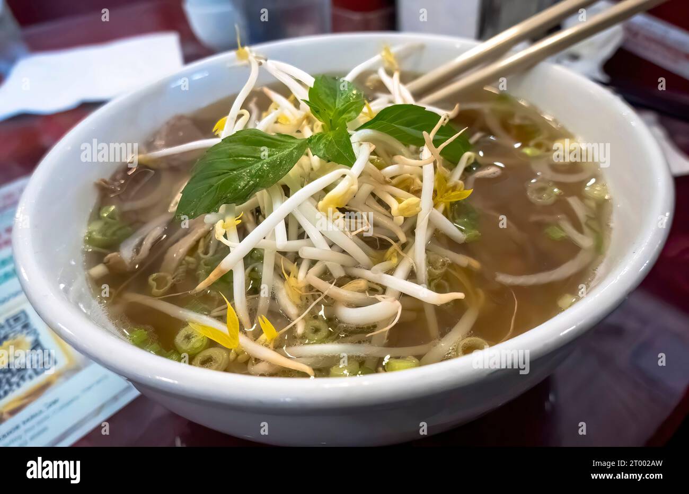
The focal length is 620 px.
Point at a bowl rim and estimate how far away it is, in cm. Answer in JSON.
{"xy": [330, 388], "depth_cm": 15.6}
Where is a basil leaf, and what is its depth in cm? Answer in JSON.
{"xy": [239, 170], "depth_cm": 20.9}
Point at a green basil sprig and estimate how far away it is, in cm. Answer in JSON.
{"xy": [282, 152], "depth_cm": 21.4}
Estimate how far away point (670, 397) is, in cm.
22.1
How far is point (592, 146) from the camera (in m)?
0.260
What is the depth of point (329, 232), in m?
0.208
